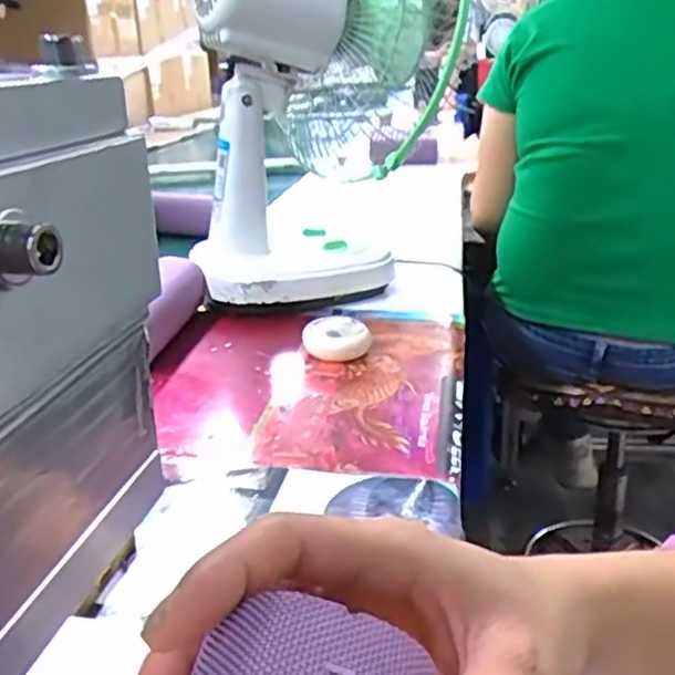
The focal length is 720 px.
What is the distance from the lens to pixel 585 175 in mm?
957

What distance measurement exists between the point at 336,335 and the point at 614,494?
0.859 meters

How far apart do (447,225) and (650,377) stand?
79.7 cm

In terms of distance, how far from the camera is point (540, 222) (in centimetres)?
99.7

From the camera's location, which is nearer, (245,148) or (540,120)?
(245,148)

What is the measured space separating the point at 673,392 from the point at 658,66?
449 millimetres

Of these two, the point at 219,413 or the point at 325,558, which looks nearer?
the point at 325,558

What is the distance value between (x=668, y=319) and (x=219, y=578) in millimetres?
924

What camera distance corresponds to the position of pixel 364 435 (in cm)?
54.7

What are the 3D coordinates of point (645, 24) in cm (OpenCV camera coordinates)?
(41.5, -42.1, 96.5)

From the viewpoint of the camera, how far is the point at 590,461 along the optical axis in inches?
65.64

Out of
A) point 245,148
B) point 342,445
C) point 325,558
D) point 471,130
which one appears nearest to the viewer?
point 325,558

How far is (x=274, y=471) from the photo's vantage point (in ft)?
1.629

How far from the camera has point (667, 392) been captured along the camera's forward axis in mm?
1037

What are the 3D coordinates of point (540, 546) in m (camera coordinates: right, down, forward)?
(0.417, 0.429, 1.473)

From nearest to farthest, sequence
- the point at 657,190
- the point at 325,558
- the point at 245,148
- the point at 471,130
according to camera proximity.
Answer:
the point at 325,558 → the point at 245,148 → the point at 657,190 → the point at 471,130

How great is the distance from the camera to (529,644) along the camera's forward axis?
0.627 ft

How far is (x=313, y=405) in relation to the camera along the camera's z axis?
1.945 feet

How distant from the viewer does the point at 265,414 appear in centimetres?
58.1

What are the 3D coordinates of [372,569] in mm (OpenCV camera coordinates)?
(9, 62, 192)

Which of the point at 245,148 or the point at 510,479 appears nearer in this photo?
the point at 245,148

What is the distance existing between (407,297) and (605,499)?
0.701m

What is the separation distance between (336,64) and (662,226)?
0.486 m
